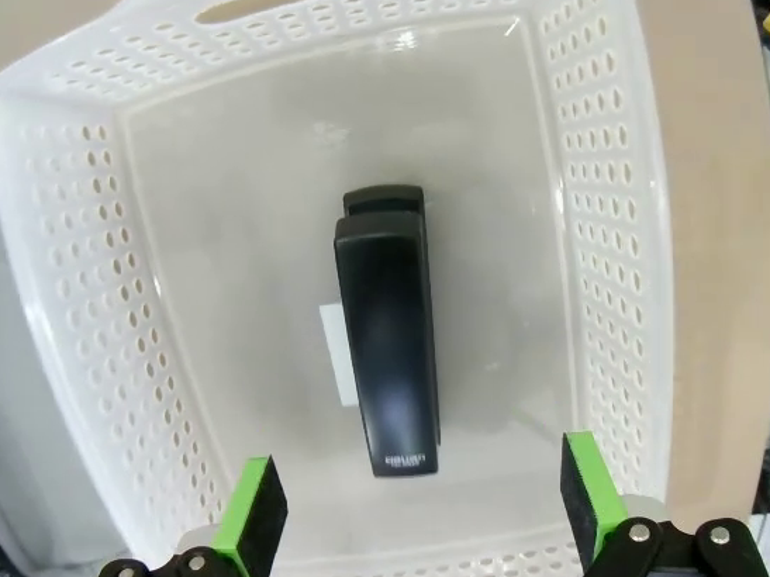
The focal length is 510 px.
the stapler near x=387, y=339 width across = 3.0 cm
